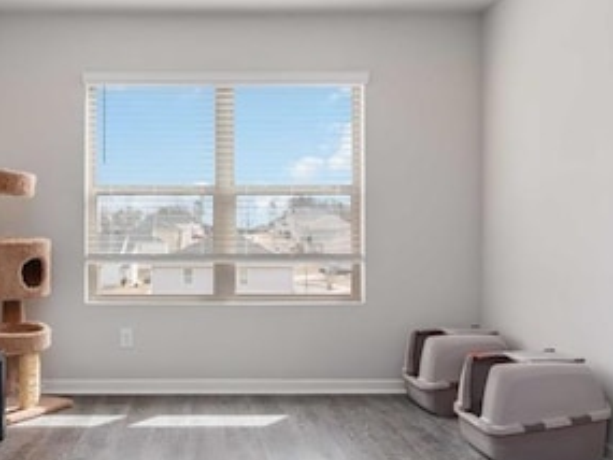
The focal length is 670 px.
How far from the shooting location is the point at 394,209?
14.5 ft

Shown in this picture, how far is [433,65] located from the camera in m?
4.49

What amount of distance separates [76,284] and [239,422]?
140 centimetres

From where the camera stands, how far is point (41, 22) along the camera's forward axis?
13.3 ft

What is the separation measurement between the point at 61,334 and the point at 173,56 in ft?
6.17

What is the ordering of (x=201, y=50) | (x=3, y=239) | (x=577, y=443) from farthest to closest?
(x=201, y=50), (x=3, y=239), (x=577, y=443)

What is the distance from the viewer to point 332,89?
4427 mm

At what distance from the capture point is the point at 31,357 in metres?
3.48

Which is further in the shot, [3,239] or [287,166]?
[287,166]

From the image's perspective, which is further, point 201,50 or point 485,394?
point 201,50

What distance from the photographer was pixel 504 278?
4.17 m

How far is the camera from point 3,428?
9.92 ft

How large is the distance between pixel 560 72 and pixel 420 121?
102 cm

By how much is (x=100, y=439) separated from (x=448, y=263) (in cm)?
246

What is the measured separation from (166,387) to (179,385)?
83 millimetres

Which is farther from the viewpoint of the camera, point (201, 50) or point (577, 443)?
point (201, 50)

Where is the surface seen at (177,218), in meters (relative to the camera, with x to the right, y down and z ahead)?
(-0.84, -0.07, 4.24)

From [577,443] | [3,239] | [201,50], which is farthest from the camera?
[201,50]

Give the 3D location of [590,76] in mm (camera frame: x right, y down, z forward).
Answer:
(1252, -688, 3343)

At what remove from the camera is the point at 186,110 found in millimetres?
4263

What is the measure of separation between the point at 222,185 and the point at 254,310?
0.83 meters

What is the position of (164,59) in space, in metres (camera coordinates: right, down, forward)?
(-0.90, -1.07, 4.17)

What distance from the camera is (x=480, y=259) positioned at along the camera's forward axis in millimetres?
4501
